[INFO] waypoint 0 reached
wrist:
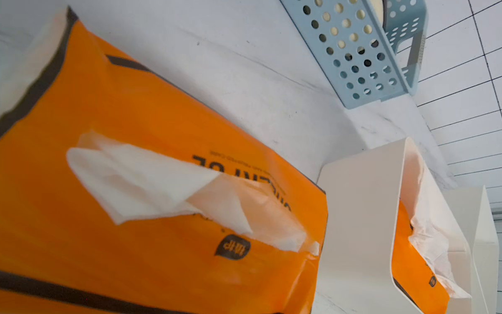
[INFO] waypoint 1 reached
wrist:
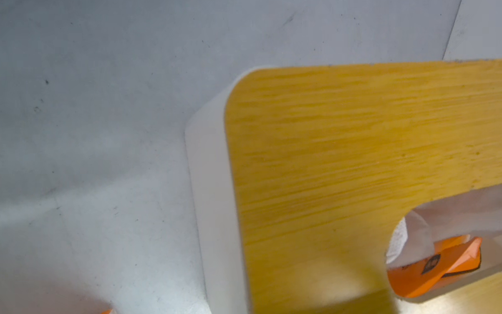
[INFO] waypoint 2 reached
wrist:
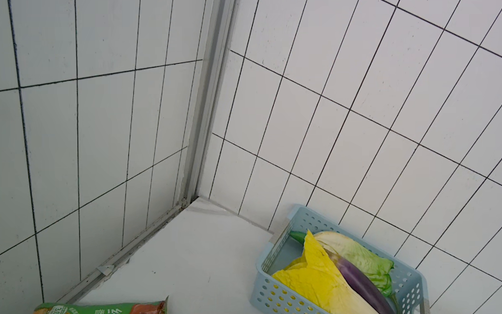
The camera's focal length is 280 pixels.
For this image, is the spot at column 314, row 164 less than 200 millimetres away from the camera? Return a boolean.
False
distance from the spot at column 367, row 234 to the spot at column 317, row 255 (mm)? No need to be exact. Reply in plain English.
~185 millimetres
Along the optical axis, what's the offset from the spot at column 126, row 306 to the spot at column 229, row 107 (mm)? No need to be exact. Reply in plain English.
Something like 192 millimetres.
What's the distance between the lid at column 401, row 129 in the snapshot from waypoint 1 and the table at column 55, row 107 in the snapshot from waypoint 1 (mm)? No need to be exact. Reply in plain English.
roughly 147 millimetres
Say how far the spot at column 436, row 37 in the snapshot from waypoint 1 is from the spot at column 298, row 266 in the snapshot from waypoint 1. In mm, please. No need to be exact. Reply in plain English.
About 258 millimetres.
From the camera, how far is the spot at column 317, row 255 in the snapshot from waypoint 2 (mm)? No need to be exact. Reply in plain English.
419 millimetres, roughly.
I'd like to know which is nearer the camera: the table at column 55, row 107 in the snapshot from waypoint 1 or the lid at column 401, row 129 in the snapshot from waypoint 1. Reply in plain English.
The lid is in front.
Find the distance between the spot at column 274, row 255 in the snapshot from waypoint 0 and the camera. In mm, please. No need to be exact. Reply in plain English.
About 128 millimetres.
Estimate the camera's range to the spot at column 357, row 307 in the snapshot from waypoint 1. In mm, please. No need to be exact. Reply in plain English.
I'd say 82 millimetres.
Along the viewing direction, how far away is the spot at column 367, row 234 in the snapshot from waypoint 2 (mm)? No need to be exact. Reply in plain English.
It's roughly 542 millimetres from the lens.
